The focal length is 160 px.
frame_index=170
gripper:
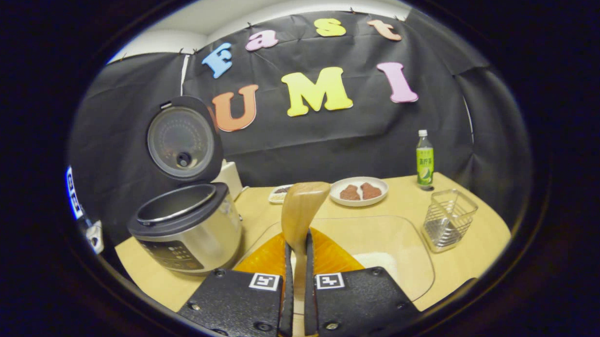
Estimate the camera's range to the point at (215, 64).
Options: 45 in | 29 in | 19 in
29 in
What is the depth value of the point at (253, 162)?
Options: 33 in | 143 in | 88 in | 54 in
33 in
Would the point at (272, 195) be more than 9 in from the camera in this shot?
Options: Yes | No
Yes
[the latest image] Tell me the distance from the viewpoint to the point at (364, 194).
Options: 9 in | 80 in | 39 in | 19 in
19 in
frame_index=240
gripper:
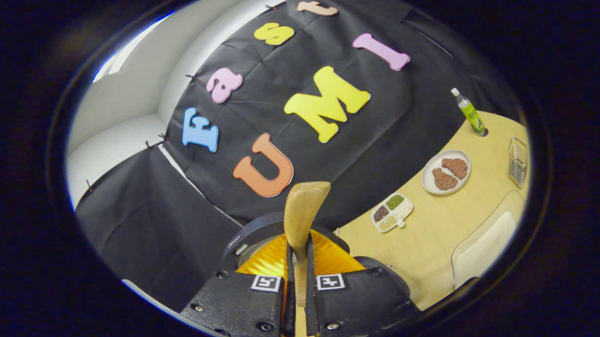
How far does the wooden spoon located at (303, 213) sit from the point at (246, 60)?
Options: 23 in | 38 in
38 in
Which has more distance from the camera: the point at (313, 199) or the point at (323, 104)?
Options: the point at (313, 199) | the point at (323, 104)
the point at (323, 104)
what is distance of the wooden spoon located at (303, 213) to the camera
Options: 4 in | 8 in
4 in
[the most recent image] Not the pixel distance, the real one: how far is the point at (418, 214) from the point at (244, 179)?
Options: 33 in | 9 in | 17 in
33 in
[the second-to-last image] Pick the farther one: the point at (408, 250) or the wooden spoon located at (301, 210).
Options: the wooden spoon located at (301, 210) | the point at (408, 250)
the point at (408, 250)
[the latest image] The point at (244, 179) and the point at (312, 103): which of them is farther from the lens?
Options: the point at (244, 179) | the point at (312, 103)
the point at (244, 179)
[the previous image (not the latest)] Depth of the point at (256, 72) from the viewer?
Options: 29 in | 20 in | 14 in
29 in
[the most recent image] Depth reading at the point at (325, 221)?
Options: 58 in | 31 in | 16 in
31 in
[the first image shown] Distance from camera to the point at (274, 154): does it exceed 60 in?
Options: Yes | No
No
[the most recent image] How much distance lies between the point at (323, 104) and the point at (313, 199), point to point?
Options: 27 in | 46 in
27 in
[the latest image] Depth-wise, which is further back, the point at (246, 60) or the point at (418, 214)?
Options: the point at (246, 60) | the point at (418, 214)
the point at (246, 60)
